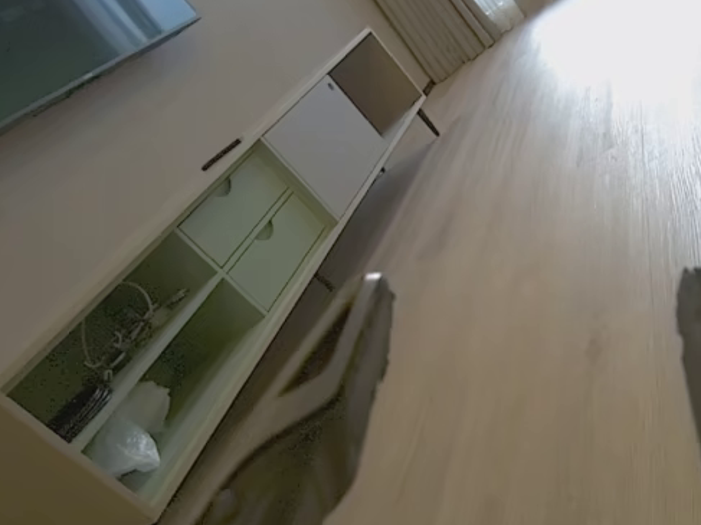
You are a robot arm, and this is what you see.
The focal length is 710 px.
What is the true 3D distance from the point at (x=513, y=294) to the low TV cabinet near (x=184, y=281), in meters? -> approximately 0.8 m
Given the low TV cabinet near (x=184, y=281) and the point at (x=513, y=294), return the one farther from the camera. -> the low TV cabinet near (x=184, y=281)
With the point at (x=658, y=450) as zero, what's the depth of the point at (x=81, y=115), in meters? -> approximately 1.3 m
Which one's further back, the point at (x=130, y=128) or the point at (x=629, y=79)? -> the point at (x=130, y=128)
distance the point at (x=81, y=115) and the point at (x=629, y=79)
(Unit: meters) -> approximately 1.5 m
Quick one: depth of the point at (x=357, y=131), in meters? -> approximately 2.3 m
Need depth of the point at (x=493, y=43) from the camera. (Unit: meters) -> approximately 3.6 m
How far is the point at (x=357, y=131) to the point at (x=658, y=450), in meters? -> approximately 1.7 m
